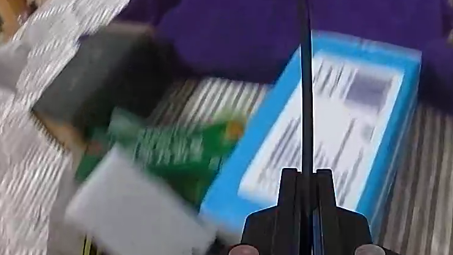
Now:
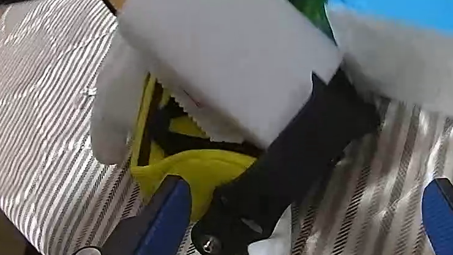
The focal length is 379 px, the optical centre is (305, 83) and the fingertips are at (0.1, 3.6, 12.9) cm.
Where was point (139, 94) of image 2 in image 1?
[81, 245]
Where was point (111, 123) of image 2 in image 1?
[62, 254]
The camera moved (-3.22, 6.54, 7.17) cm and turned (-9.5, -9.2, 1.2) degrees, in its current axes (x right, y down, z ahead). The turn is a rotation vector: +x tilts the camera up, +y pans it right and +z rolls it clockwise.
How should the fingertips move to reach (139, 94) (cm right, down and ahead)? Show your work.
Match in image 1: (81, 245)
Lens distortion: too large to triangulate
Estimated depth ≈ 17.3 cm
Right of the camera ≈ -8.1 cm
Down from the camera ≈ 0.5 cm
From the fingertips = (right, down, depth) - fingertips = (-8.1, 0.5, 17.3) - (0.1, 3.6, 12.9) = (-8.2, -3.1, 4.4) cm
Between the fingers? no
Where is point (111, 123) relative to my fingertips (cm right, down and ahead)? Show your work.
Match in image 1: (62, 254)
Lens distortion: too large to triangulate
Estimated depth ≈ 17.3 cm
Right of the camera ≈ -9.9 cm
Down from the camera ≈ 2.0 cm
From the fingertips = (right, down, depth) - fingertips = (-9.9, 2.0, 17.3) - (0.1, 3.6, 12.9) = (-10.0, -1.6, 4.4) cm
Between the fingers? no
